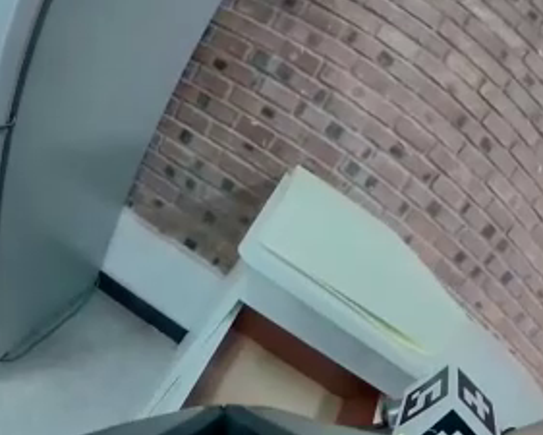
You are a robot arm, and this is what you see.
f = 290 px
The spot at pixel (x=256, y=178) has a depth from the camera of 88.6 cm.
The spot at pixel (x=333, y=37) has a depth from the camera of 75.8 cm.
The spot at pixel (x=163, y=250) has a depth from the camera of 96.7 cm.
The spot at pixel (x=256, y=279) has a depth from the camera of 34.4 cm.
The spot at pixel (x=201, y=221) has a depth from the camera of 94.3 cm.
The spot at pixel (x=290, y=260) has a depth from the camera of 29.3 cm.
